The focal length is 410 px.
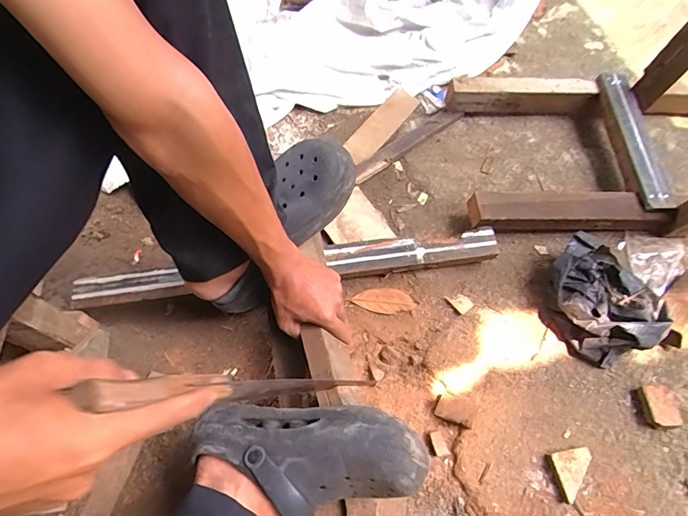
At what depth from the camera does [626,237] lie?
77.5 centimetres

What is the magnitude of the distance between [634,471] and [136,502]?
0.698 metres

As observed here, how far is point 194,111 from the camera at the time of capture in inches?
12.17

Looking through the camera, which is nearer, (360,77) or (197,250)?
(197,250)

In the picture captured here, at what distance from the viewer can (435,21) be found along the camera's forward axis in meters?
0.969

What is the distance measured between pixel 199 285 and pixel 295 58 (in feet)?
2.173

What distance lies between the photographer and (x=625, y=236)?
775 mm

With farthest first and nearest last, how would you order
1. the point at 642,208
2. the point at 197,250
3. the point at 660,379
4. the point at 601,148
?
the point at 601,148 → the point at 642,208 → the point at 660,379 → the point at 197,250

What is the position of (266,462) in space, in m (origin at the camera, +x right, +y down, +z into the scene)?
(-0.081, 0.213, 0.430)

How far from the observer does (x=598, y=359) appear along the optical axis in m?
0.645

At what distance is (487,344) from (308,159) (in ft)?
1.337

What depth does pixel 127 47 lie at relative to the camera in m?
0.265

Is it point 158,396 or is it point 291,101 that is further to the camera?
point 291,101

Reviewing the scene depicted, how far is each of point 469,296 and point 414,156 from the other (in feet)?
1.019

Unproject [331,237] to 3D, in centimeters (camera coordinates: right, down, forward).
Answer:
(-2.3, -3.6, 74.2)

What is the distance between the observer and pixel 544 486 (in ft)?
1.896

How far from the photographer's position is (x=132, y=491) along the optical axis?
57.0cm

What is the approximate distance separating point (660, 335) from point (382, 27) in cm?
81.0

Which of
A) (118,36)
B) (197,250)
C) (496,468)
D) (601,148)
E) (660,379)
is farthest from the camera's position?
(601,148)

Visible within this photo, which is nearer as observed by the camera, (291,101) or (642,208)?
(642,208)

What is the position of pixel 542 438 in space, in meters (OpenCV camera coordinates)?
(0.291, 0.265, 0.607)

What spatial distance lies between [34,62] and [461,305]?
0.619 m

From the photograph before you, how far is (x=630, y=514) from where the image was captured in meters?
0.566
